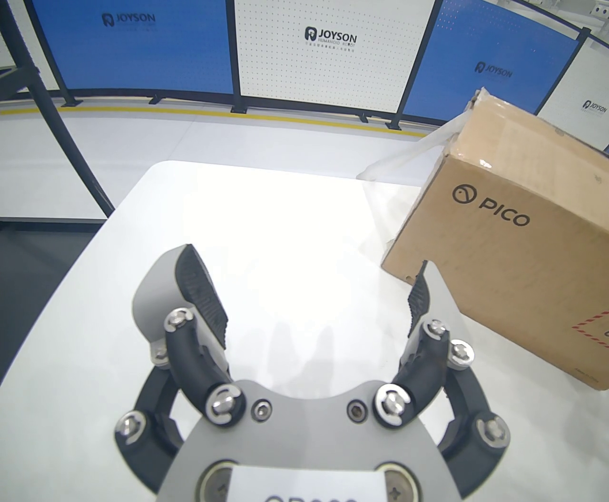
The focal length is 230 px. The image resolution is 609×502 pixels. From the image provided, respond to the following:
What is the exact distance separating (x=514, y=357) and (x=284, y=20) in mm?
2298

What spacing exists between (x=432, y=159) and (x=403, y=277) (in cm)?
204.3

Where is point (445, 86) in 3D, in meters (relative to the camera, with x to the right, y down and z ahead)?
(1.243, -1.531, 2.012)

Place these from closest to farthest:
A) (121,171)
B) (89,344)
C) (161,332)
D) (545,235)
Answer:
(161,332) < (545,235) < (89,344) < (121,171)

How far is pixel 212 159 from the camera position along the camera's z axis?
1507 mm

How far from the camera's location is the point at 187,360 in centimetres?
6.6

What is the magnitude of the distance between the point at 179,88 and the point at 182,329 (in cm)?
252.5

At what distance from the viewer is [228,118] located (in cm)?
190.5

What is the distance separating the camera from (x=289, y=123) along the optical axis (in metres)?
1.992

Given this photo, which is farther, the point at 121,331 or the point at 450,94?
the point at 450,94

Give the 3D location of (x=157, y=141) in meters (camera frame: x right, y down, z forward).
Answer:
(-1.082, -0.771, 1.551)

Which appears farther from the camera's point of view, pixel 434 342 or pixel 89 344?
pixel 89 344

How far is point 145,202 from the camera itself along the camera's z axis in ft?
1.093

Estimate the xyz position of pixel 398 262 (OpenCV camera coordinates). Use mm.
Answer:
(109, 14, 280)

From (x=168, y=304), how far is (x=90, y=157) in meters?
1.955

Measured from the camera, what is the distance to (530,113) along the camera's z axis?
2.185 meters

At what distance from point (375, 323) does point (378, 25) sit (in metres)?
2.329

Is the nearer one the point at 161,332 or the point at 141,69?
the point at 161,332

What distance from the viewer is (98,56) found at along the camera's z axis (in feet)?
5.202

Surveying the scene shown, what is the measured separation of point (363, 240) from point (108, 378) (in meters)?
0.325

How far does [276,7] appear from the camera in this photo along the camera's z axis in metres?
1.514

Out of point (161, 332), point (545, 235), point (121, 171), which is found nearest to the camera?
point (161, 332)

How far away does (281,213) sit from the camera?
35.2cm
